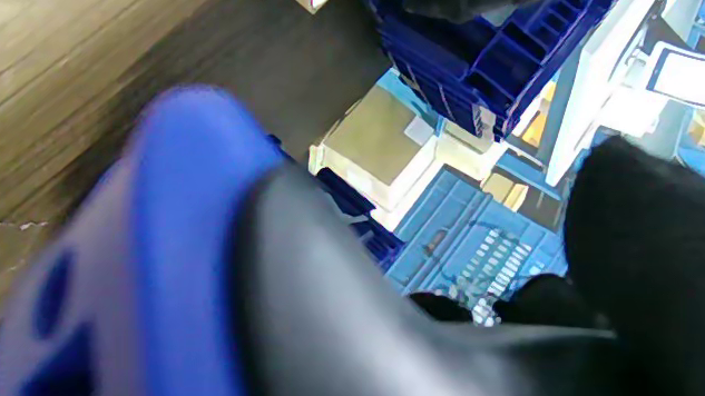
1. Estimate how far from the lens the spot at pixel <94, 40> is.
A. 0.192m B. 0.271m
B. 0.271m
2. Estimate how far from the lens the spot at pixel <626, 75> is.
A. 0.747m B. 1.265m
A. 0.747m
3. Estimate how far from the lens the spot at pixel <10, 3> is.
A. 0.223m B. 0.117m
A. 0.223m
4. Estimate how far from the lens the spot at pixel <521, 134> is.
A. 0.695m B. 6.636m C. 3.128m D. 1.475m
A. 0.695m
5. Estimate how far from the lens the spot at pixel <89, 71> is.
A. 0.408m B. 0.133m C. 0.193m D. 0.280m
D. 0.280m
6. Estimate how far from the lens the spot at pixel <100, 167> is.
A. 0.184m B. 0.335m
B. 0.335m
7. What's the range from the camera to the spot at pixel <661, 50>?
A. 0.770m B. 1.680m C. 0.352m D. 3.668m
A. 0.770m
8. What distance is there between the spot at pixel <661, 50> and the spot at pixel <89, 71>?
A. 1.452m B. 0.712m
B. 0.712m
